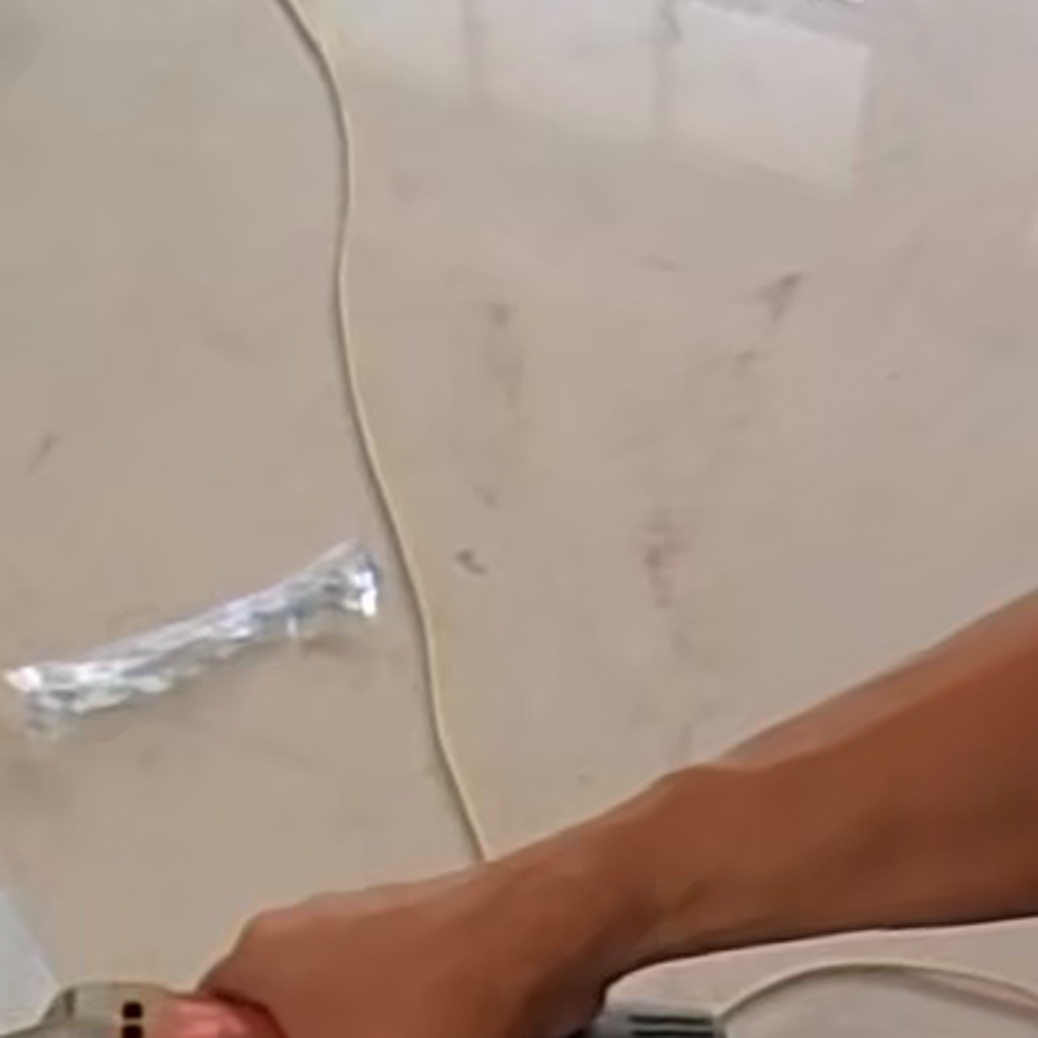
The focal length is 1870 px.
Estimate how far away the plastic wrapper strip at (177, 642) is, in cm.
161.8
